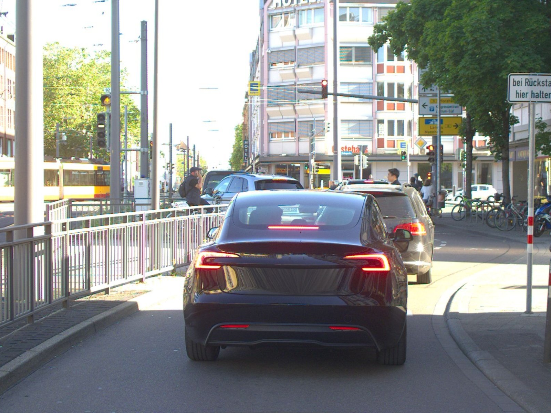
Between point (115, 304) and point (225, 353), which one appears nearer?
point (225, 353)

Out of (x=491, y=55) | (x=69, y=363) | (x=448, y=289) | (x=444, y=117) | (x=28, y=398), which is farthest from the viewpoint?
(x=444, y=117)

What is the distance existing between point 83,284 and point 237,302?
4213 millimetres

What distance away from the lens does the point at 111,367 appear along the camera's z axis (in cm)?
964

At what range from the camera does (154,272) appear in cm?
1554

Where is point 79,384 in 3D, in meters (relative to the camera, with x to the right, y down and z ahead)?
(-1.46, 1.32, 8.79)

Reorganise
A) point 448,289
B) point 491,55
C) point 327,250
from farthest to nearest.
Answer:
point 491,55 > point 448,289 > point 327,250

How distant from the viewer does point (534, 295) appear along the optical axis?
15.7 m

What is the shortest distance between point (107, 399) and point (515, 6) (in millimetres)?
25939

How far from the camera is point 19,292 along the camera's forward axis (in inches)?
416

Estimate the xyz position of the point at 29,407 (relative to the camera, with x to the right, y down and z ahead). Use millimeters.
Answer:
(-1655, 1344, 7922)

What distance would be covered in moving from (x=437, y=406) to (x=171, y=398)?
1881mm

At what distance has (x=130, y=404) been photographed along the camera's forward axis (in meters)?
8.10

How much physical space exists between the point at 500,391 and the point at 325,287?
4.93ft

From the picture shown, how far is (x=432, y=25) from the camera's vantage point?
1624 inches

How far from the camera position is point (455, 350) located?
10.9 meters

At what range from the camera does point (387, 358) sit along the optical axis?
962 cm

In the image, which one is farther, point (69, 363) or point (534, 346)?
point (534, 346)

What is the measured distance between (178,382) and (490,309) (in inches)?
234

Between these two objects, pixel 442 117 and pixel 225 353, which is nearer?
pixel 225 353

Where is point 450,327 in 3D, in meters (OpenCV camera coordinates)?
(1.86, 1.28, 12.58)

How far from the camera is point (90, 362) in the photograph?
990cm

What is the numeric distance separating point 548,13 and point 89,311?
76.6 ft
